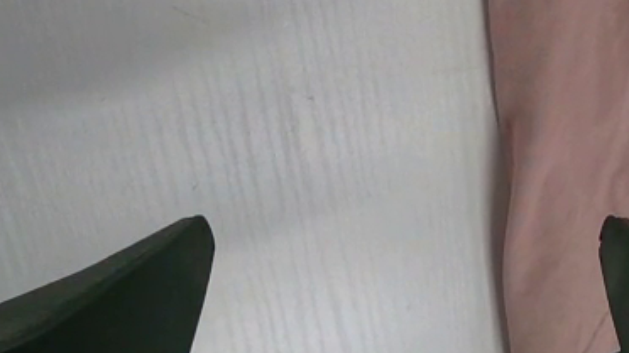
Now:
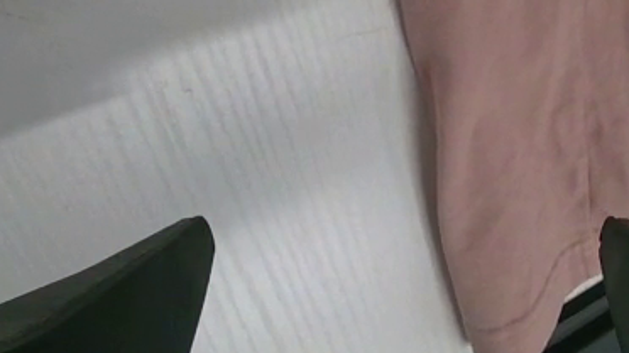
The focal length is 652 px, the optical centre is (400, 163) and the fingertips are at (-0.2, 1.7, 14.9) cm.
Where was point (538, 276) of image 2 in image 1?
[587, 328]
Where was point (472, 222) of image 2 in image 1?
[533, 267]
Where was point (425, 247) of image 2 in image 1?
[486, 289]
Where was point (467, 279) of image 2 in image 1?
[522, 322]
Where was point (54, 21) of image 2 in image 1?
[219, 23]
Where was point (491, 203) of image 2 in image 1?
[551, 251]
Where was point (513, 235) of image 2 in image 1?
[568, 285]
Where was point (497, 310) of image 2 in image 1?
out of view
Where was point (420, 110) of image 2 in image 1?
[498, 161]
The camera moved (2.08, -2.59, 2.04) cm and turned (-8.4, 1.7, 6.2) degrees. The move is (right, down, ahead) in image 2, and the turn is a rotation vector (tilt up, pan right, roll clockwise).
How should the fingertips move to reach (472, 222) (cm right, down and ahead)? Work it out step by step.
Same point in image 1: (533, 267)
Lens distortion: small
With the camera's turn undone = (533, 267) rotated by (8.4, -1.7, -6.2) degrees = (517, 157)
Parallax in y = 157 - 222 = -65 px
Pixels from centre = 157 - 163 = -6 px
Depth = (focal length · move down - pixels from centre · move ahead) / parallax = (652 · (-2.59) - (-6) · 2.04) / (-65) = (-1688.68 - (-12.24)) / (-65) = -1676.44 / (-65) = 25.8 cm
Right of the camera = (x - centre x) · depth / focal length = (472 - 400) · 25.8 / 652 = 2.8 cm
Down from the camera = (y - centre y) · depth / focal length = (222 - 163) · 25.8 / 652 = 2.3 cm
Offset = (right, down, depth) - fingertips = (2.8, 2.3, 25.8) - (-0.2, 1.7, 14.9) = (3.0, 0.6, 10.9) cm
Would the fingertips close on that exact spot? no
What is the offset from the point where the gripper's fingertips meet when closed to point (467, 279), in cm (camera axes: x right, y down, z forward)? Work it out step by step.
Same point in image 1: (522, 322)
Lens distortion: small
With the camera's turn undone = (522, 322) rotated by (8.4, -1.7, -6.2) degrees = (510, 211)
Parallax in y = 211 - 279 = -68 px
Pixels from centre = 211 - 163 = 48 px
Depth = (focal length · move down - pixels from centre · move ahead) / parallax = (652 · (-2.59) - 48 · 2.04) / (-68) = (-1688.68 - 97.92) / (-68) = -1786.6 / (-68) = 26.3 cm
Right of the camera = (x - centre x) · depth / focal length = (467 - 400) · 26.3 / 652 = 2.7 cm
Down from the camera = (y - centre y) · depth / focal length = (279 - 163) · 26.3 / 652 = 4.7 cm
Offset = (right, down, depth) - fingertips = (2.7, 4.7, 26.3) - (-0.2, 1.7, 14.9) = (2.9, 3.0, 11.4) cm
Would the fingertips close on that exact spot? no
